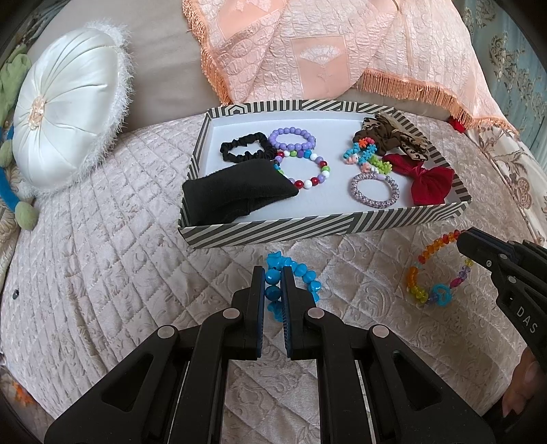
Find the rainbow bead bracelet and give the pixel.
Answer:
(429, 277)

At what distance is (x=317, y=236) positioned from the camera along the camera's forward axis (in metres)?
0.190

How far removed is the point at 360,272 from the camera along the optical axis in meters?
0.171

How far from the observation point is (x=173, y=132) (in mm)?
338

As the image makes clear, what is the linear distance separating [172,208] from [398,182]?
11.02 inches

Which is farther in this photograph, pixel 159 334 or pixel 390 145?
pixel 390 145

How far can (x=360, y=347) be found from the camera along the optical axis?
0.064 m

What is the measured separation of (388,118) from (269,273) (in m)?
0.307

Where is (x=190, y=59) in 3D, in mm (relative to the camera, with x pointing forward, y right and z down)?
(305, -160, -331)

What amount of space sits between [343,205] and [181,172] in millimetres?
208

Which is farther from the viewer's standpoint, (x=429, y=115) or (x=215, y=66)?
(x=429, y=115)

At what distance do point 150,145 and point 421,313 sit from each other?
449mm

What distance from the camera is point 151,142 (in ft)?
1.045

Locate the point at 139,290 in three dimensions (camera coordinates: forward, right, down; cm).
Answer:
(16.8, -12.6, 6.4)

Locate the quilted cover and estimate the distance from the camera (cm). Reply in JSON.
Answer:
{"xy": [103, 239], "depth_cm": 20.3}

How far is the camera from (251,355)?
6.8 centimetres

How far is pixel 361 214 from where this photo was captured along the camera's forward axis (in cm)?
16.3

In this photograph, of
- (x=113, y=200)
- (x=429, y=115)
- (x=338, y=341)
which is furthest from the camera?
(x=429, y=115)

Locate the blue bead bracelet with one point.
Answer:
(309, 278)

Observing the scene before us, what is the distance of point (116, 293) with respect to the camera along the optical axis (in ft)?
0.537
